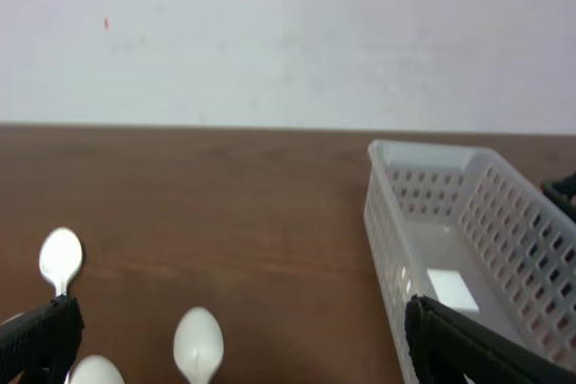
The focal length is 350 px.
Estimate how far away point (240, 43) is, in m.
0.526
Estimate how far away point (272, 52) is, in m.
0.534
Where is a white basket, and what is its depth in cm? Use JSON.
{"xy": [461, 218], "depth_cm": 37.3}
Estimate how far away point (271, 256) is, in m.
0.348
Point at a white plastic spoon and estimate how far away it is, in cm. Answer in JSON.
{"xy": [197, 342], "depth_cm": 26.5}
